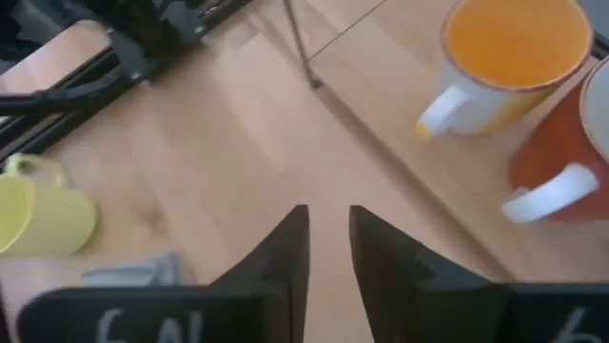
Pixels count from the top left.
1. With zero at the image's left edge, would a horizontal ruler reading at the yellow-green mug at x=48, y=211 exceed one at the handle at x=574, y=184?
No
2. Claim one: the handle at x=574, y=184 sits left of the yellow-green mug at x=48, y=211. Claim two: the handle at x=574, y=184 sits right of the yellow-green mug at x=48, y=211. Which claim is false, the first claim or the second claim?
The first claim
